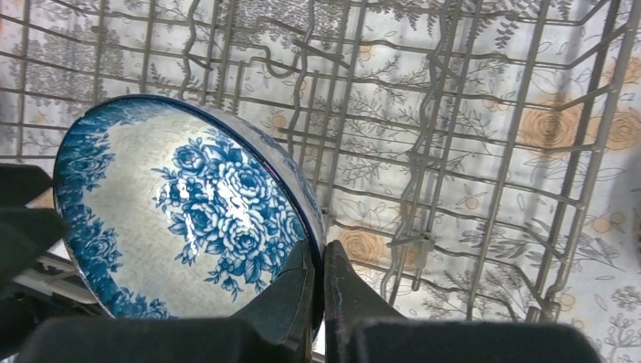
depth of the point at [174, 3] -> 37 centimetres, roughly.
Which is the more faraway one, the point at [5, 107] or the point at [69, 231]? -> The more distant is the point at [5, 107].
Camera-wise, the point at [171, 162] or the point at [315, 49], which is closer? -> Closer: the point at [171, 162]
